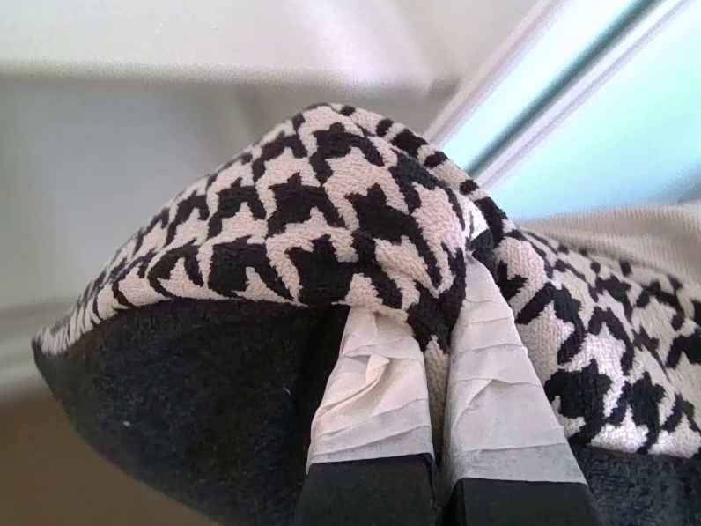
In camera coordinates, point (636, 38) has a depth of 64.6 cm.
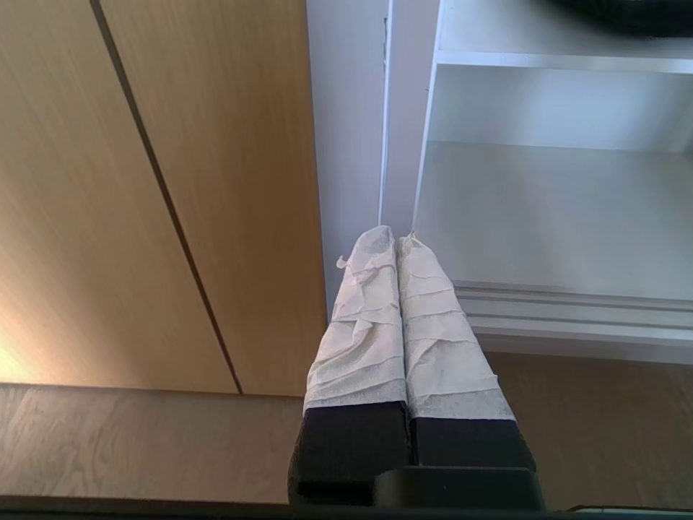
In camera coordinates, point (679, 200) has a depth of 109.8 cm.
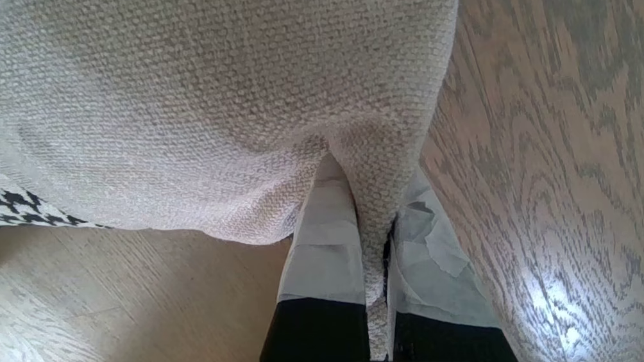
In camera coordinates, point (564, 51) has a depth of 26.1 cm.
